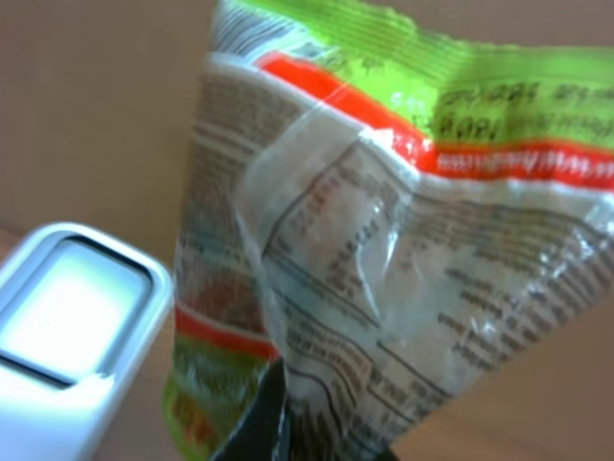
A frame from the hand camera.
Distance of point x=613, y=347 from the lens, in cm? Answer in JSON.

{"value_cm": 40.8}

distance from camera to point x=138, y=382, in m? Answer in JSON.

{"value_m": 0.305}

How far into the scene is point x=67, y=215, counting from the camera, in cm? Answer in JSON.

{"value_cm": 34.8}

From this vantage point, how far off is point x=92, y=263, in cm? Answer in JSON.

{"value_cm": 25.7}

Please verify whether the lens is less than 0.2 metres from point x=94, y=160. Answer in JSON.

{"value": false}

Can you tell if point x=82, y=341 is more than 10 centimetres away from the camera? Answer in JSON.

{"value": true}

